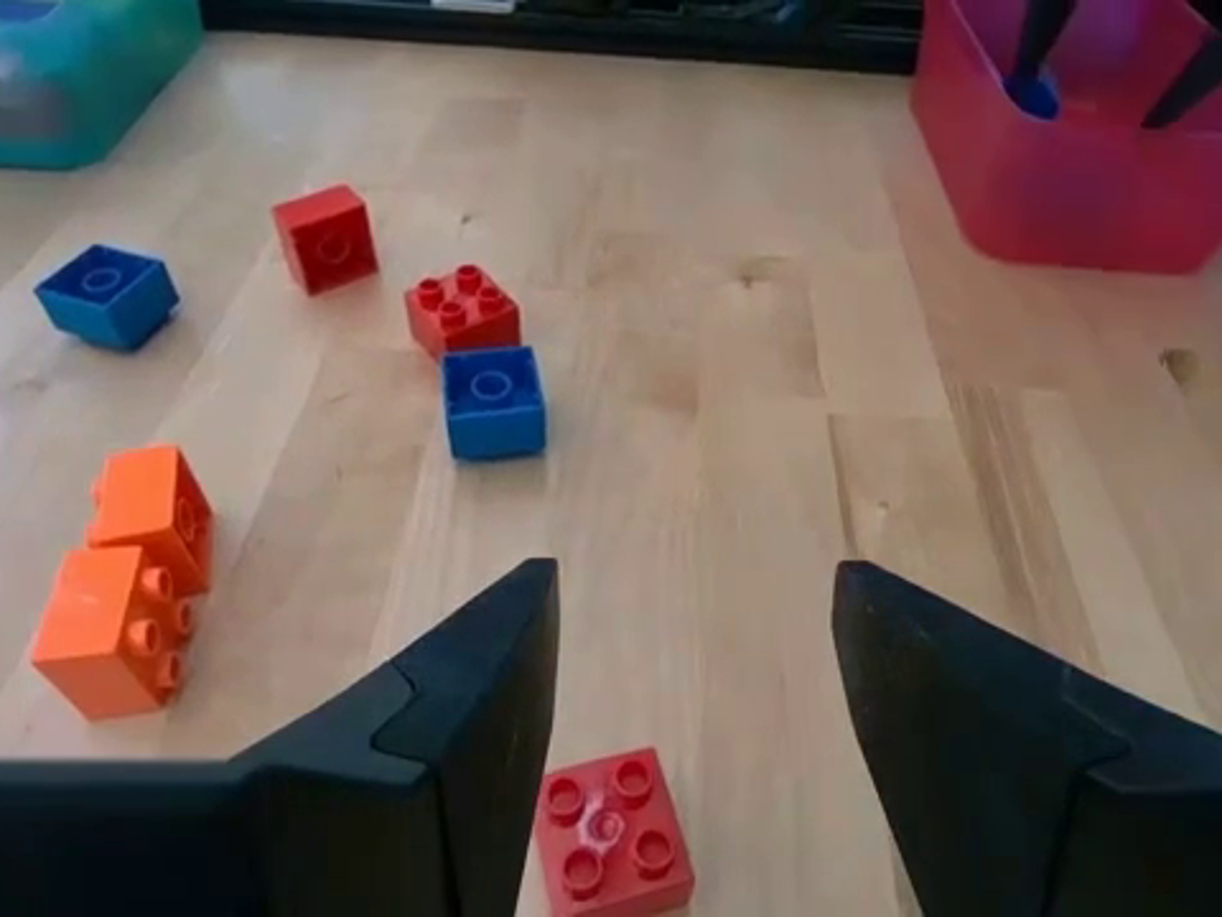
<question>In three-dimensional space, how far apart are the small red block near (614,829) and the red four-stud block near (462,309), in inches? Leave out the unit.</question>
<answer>7.3</answer>
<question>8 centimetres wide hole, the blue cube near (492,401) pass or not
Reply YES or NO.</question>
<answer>YES</answer>
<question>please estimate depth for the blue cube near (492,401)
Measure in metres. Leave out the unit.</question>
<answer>0.269</answer>
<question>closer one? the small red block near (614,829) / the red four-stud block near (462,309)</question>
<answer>small red block</answer>
